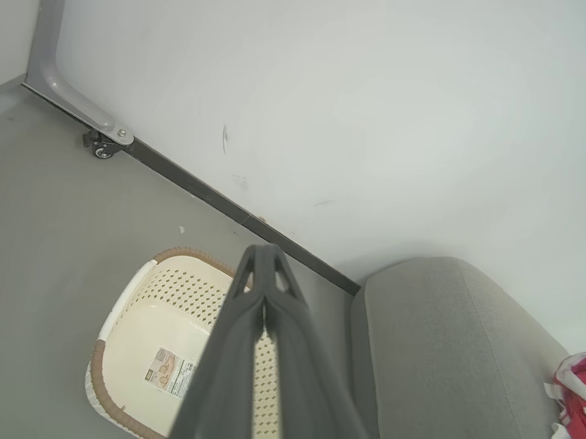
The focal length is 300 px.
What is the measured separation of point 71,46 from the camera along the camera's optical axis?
1.413 ft

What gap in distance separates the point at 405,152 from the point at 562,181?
0.297 meters

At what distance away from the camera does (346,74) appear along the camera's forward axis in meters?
0.458

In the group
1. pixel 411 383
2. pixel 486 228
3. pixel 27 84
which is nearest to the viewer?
pixel 27 84

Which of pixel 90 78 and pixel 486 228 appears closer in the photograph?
pixel 90 78

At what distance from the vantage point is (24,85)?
42.1 cm

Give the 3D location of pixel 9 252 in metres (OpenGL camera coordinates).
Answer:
(-0.376, -0.045, -0.357)

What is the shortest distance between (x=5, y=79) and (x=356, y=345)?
2.621 ft

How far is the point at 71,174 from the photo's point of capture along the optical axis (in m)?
0.467

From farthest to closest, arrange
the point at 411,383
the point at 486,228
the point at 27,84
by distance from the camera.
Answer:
the point at 486,228 → the point at 411,383 → the point at 27,84

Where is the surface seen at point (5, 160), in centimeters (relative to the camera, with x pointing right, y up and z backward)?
(-43.7, 8.9, -40.4)

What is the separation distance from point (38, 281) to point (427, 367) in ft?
2.011

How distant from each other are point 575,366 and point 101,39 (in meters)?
0.893

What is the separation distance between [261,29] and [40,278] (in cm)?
46.4

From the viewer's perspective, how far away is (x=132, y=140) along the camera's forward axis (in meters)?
0.516

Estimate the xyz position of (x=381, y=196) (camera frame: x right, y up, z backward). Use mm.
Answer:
(179, 46, -620)

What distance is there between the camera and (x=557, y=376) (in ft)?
1.630

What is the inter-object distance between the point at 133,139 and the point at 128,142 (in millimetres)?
13

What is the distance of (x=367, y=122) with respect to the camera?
1.673ft

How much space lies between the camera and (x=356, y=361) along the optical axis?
66.9 cm

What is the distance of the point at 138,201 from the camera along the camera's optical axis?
534 mm

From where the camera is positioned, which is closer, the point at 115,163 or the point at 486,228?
the point at 115,163

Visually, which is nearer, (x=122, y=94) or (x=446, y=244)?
(x=122, y=94)
